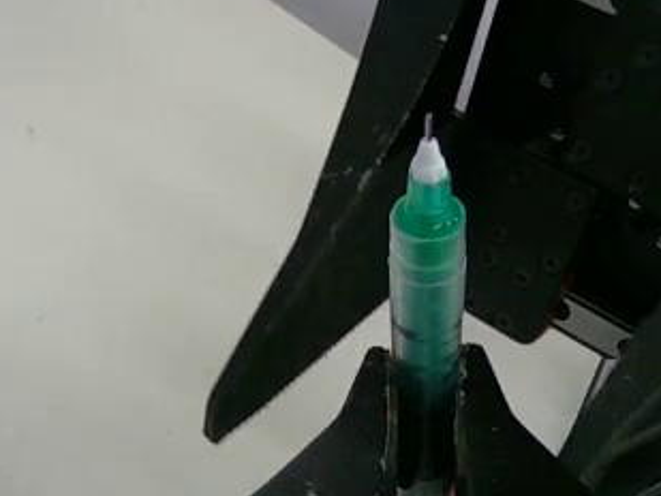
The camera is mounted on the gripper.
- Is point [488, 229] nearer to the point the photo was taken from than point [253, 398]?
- nope
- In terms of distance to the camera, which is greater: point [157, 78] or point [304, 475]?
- My answer is point [157, 78].
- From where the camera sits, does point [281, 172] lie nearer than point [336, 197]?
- nope
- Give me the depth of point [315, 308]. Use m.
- About 0.181 meters from the camera.
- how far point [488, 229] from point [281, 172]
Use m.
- Best guess: 0.455 meters.
